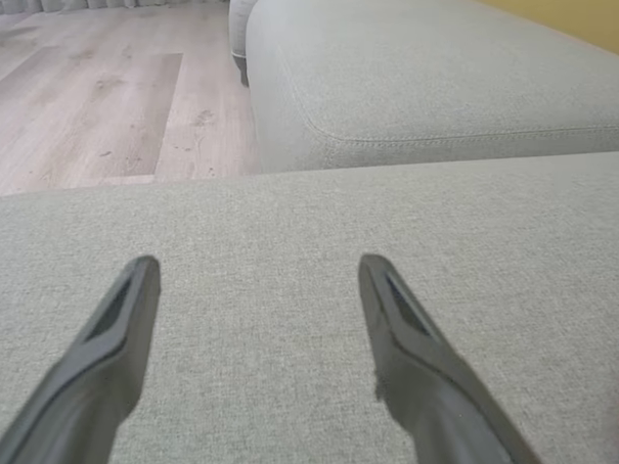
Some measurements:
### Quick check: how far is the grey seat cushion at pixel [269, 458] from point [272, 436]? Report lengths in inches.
Somewhere around 0.4 inches.

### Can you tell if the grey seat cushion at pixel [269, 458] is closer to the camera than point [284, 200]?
Yes.

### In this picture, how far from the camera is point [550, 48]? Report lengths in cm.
Roughly 84.0 centimetres from the viewpoint.

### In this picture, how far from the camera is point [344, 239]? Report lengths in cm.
It's about 32.4 centimetres away.

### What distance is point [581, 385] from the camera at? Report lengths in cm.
Maybe 22.8 centimetres.

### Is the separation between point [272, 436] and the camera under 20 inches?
Yes.

